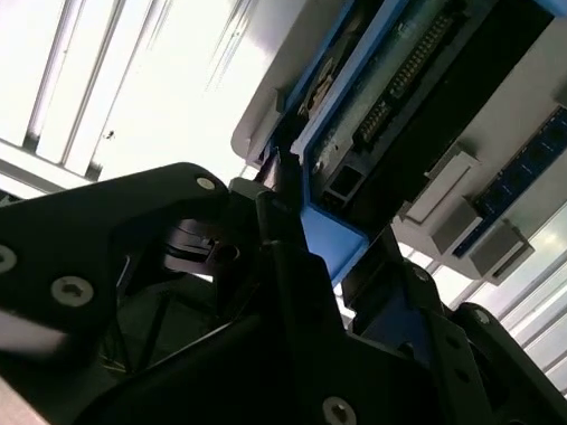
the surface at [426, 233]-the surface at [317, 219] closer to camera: surface at [317, 219]
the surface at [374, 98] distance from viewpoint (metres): 0.12
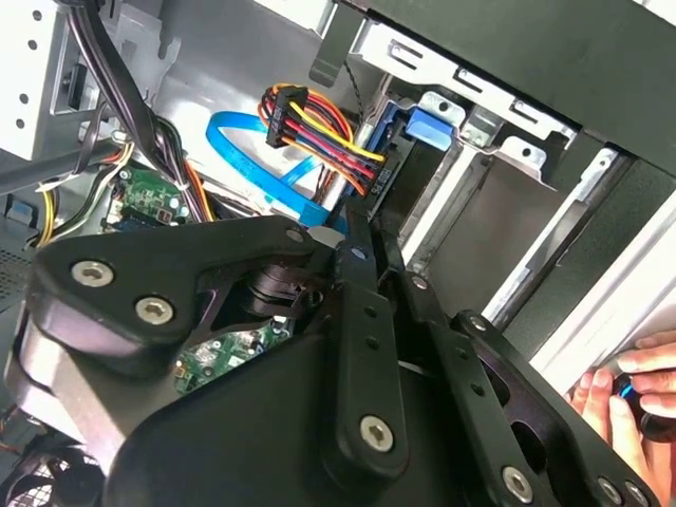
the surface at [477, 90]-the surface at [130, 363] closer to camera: surface at [130, 363]
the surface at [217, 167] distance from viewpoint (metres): 0.33
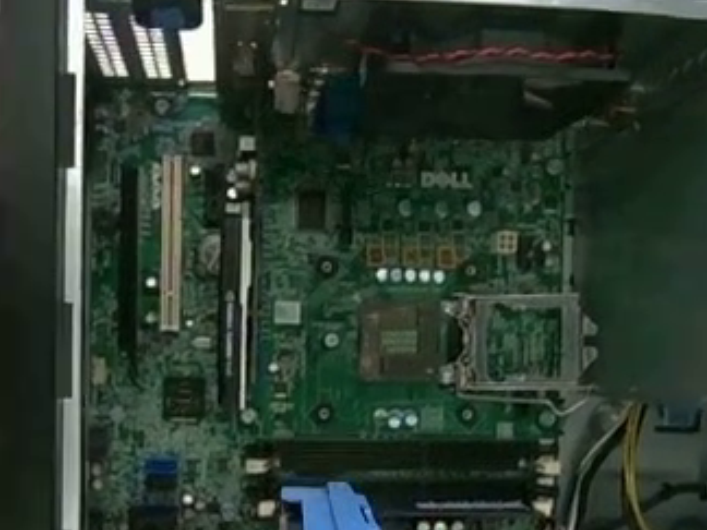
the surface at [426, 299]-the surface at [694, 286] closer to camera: surface at [694, 286]
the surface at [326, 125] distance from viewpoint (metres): 0.44
